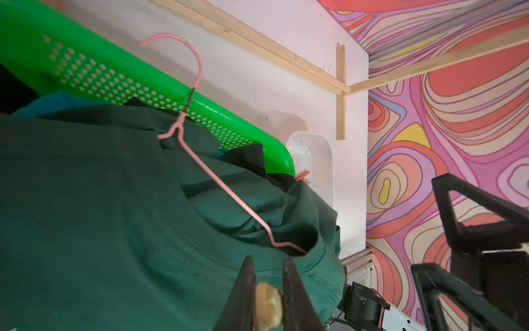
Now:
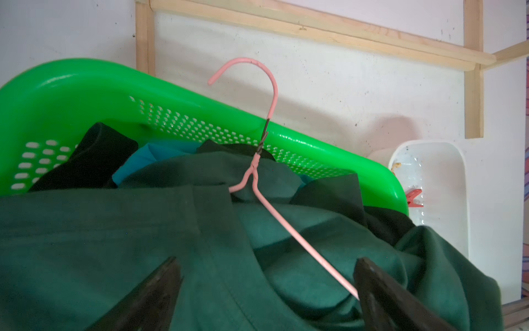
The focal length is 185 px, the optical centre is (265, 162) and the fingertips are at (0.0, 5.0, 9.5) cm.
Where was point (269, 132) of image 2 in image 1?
[194, 99]
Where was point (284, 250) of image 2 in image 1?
[204, 189]
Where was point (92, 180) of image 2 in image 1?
out of view
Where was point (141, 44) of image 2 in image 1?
out of view
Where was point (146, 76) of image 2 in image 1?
[70, 21]
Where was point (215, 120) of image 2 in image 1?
[144, 80]
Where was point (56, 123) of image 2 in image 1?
out of view
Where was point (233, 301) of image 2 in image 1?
[159, 213]
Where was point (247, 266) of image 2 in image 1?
[173, 190]
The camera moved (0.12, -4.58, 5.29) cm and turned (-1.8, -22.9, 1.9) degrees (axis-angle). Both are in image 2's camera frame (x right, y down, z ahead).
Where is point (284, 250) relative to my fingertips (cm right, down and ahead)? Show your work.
Same point in image 1: (204, 189)
Lens distortion: small
Corrected for the turn = (204, 189) rotated by (1.8, 22.9, -1.9) degrees = (281, 183)
Shift in y = 183 − 250 = -67 px
Pixels from centre = 183 − 162 = 21 px
Depth = (focal length × move down − pixels from centre × move ahead) / shift = (185 × (-4.58) − 21 × 5.29) / (-67) = (-847.3 − 111.09) / (-67) = -958.39 / (-67) = 14.3 cm
Right of the camera ≈ 1.5 cm
Down from the camera ≈ 6.4 cm
Offset = (right, down, depth) − fingertips = (1.5, 6.4, 14.3) − (0.0, 5.0, 9.5) = (1.5, 1.4, 4.8) cm
Between the fingers? no
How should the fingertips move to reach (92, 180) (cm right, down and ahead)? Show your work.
Same point in image 1: out of view, so can't triangulate
Depth by eye ≈ 16.4 cm
Right of the camera = (x − centre x) × depth / focal length = (92 − 265) × 16.4 / 185 = -15.3 cm
Down from the camera = (y − centre y) × depth / focal length = (180 − 162) × 16.4 / 185 = 1.6 cm
Offset = (right, down, depth) − fingertips = (-15.3, 1.6, 16.4) − (0.0, 5.0, 9.5) = (-15.3, -3.4, 6.9) cm
Between the fingers? no
